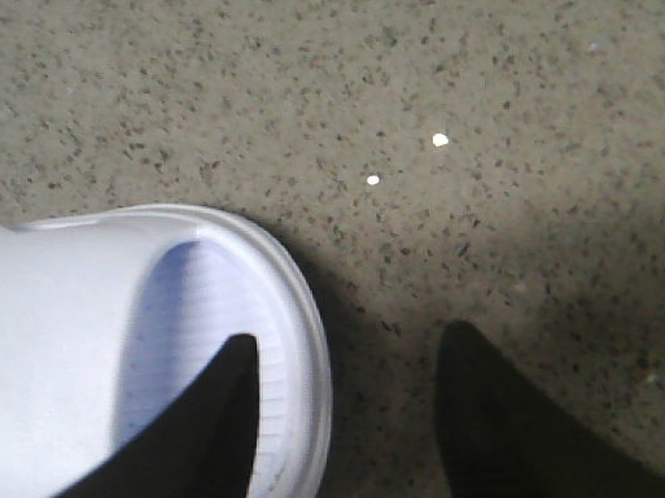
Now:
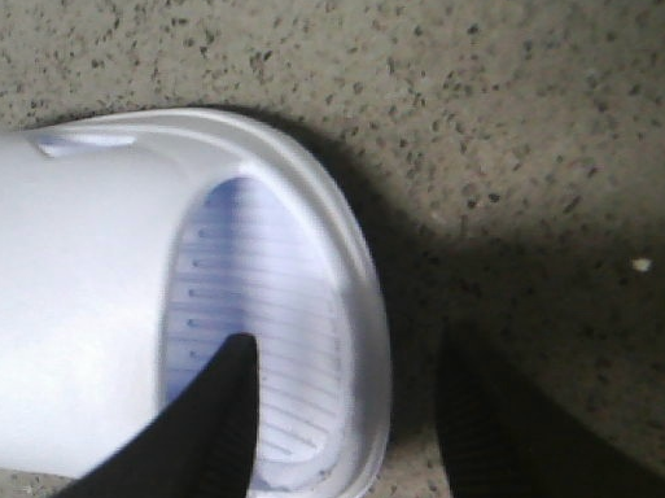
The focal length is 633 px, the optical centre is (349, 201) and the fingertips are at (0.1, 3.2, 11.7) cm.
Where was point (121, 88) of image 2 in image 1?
[75, 203]
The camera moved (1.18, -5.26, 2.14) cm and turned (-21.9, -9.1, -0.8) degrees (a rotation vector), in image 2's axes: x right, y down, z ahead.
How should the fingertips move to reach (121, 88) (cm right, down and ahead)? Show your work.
Match in image 1: (75, 203)
Lens distortion: small
With the camera's turn undone = (75, 203) rotated by (21.9, 9.1, 0.8) degrees = (175, -48)
Disparity in y = -48 - 88 = -136 px
Pixels from centre = -48 - 201 = -249 px
Depth = (focal length * move down - pixels from centre * move ahead) / disparity = (633 * (-5.26) - (-249) * 2.14) / (-136) = (-3329.58 - (-532.86)) / (-136) = -2796.72 / (-136) = 20.6 cm
Right of the camera = (x - centre x) * depth / focal length = (121 - 349) * 20.6 / 633 = -7.4 cm
Down from the camera = (y - centre y) * depth / focal length = (88 - 201) * 20.6 / 633 = -3.7 cm
From the fingertips = (right, down, depth) - fingertips = (-7.4, -3.7, 20.6) - (0.1, 3.2, 11.7) = (-7.5, -6.9, 8.9) cm
If I closed now, would that point be between the fingertips? no
